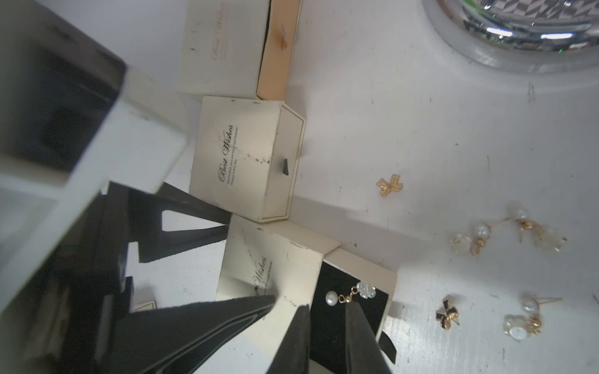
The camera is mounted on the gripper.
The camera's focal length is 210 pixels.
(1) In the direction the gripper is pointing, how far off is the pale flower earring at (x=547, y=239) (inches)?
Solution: 1.2 in
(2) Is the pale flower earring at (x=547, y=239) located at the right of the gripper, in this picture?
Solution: yes
